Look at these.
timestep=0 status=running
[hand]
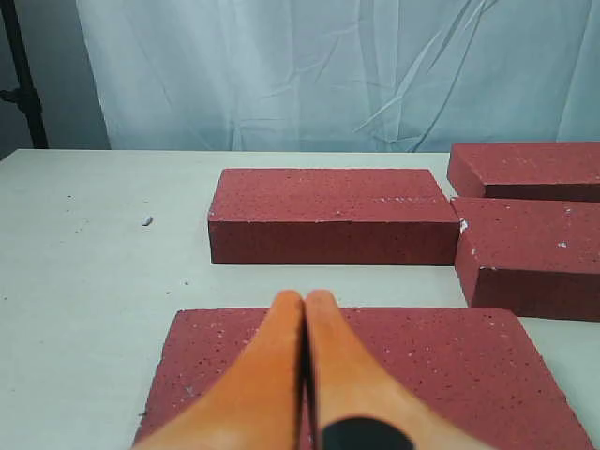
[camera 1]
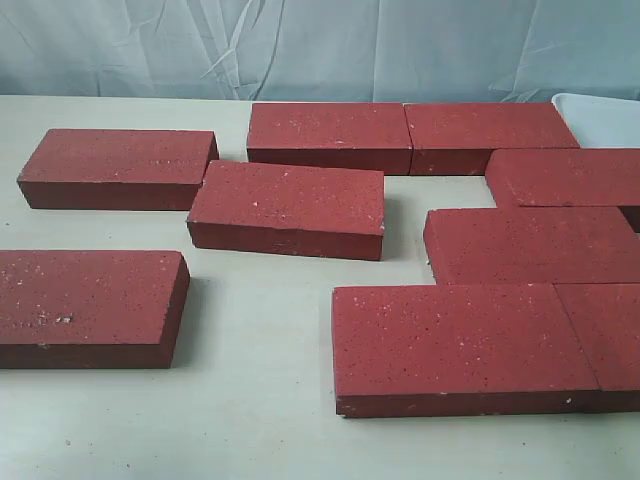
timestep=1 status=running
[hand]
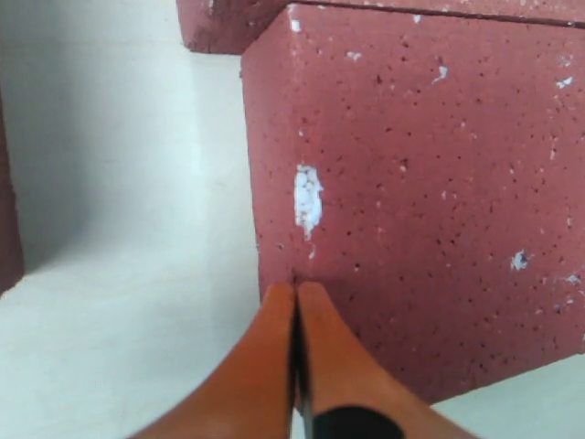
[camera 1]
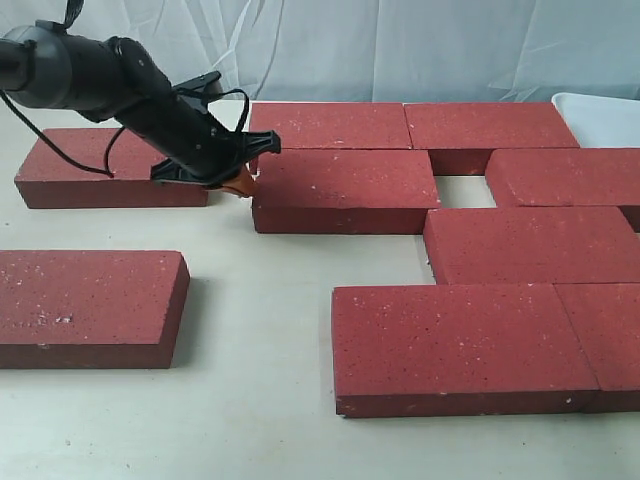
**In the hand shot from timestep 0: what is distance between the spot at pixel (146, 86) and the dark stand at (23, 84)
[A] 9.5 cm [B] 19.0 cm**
B

